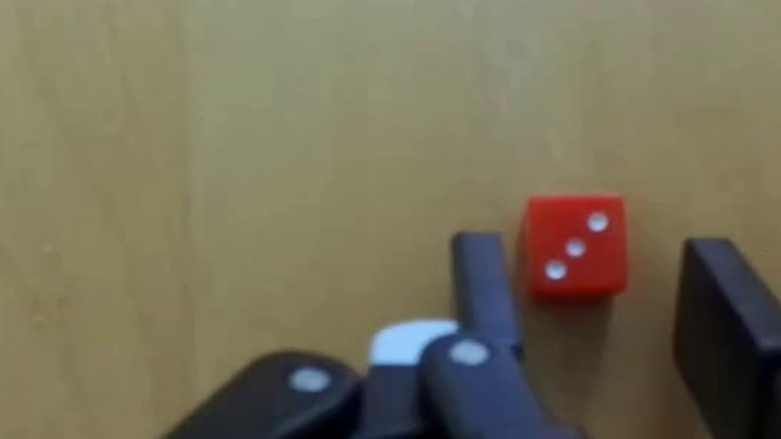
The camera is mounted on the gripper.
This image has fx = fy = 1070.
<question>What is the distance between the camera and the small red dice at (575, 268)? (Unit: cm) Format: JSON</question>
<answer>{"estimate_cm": 17.3}</answer>
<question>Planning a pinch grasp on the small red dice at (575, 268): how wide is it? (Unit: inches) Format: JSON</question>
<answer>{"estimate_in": 0.7}</answer>
